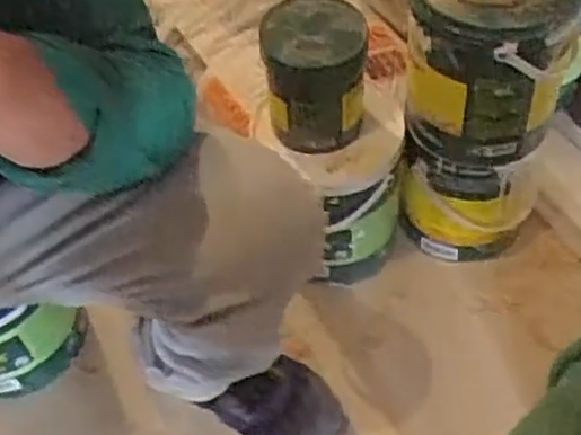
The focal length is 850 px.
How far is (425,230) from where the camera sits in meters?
1.08

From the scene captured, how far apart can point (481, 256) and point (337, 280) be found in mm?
191

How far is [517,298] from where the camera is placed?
1.06 metres

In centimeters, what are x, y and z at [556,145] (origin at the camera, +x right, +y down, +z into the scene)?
(35.7, -9.6, 111.5)

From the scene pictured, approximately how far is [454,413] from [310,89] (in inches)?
17.13

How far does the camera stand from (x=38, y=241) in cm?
65.3

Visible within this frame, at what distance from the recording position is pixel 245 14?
1.25 m

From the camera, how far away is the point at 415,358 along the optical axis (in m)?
1.04

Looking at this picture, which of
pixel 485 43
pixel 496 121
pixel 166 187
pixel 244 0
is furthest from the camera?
pixel 244 0

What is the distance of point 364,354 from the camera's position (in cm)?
103.7

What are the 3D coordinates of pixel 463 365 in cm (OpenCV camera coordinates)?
(21.3, 18.3, 104.3)

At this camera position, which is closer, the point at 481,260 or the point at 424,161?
the point at 424,161

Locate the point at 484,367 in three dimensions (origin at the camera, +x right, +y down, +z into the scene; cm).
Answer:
(24.0, 18.6, 104.1)

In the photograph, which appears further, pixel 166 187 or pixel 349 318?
pixel 349 318

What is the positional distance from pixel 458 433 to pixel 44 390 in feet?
1.62

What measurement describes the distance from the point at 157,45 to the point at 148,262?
159 millimetres

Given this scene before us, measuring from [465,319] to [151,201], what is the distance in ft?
1.84

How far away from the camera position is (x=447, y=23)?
78.1 cm

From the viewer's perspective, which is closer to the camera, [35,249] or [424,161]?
[35,249]

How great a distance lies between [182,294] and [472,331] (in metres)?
0.51

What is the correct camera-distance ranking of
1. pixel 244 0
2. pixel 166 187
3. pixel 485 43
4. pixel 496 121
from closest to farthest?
1. pixel 166 187
2. pixel 485 43
3. pixel 496 121
4. pixel 244 0

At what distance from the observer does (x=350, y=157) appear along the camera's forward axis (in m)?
0.94

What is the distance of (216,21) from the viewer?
1251mm
